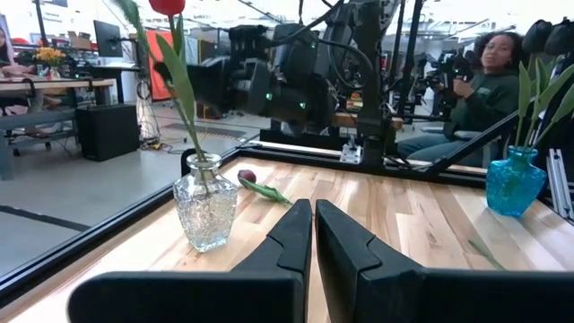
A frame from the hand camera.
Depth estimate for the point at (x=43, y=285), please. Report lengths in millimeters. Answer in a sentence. Looking through the camera, the point at (x=43, y=285) is about 323 mm away.
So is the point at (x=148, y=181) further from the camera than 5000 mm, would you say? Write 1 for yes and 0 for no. 0
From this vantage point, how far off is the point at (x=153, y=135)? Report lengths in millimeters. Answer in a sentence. From where the picture was taken, the point at (x=153, y=135) is about 3919 mm away.
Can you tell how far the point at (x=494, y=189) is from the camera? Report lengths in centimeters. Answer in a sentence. From the viewpoint of this photo, the point at (x=494, y=189) is 56.2 cm away.
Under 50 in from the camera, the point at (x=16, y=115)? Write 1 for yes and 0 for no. 0
